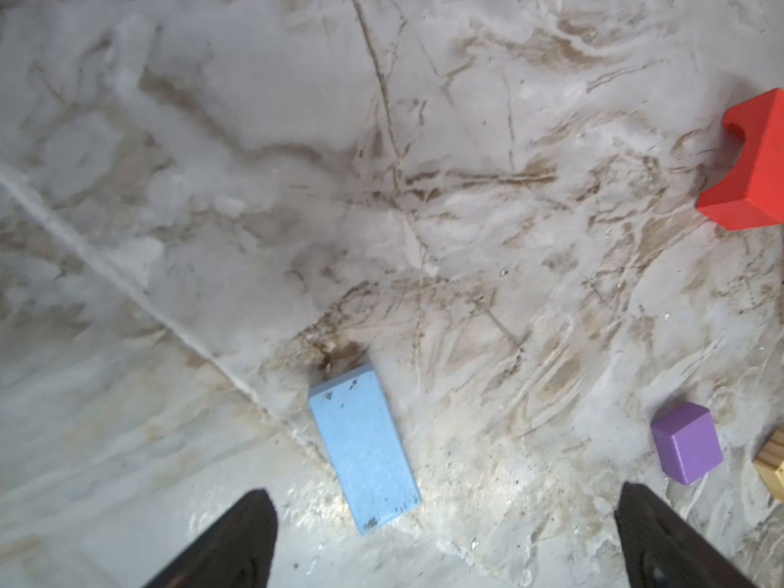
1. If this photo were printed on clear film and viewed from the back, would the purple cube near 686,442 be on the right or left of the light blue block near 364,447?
left
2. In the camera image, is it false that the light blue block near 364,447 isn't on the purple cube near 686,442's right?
no
